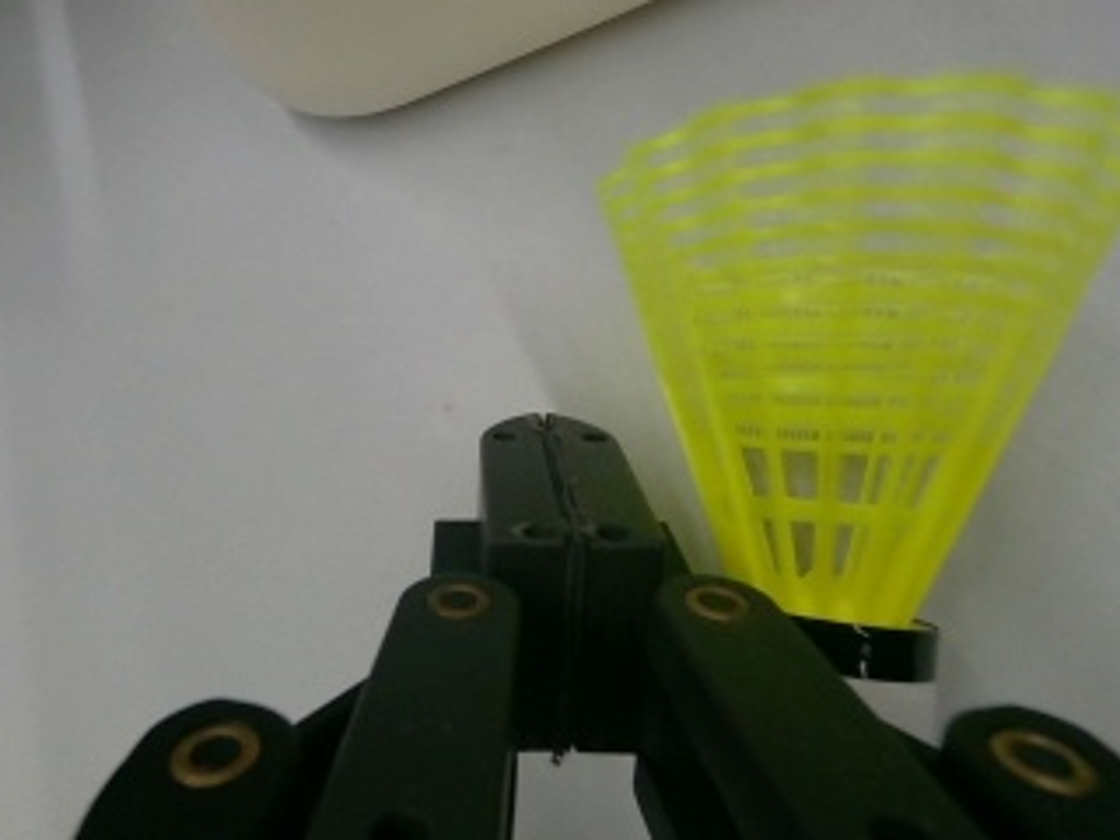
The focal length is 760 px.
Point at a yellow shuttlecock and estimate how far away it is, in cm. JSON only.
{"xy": [866, 222], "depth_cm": 10.8}
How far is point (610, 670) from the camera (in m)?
0.07
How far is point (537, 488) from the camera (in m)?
0.08
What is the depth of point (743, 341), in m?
0.10
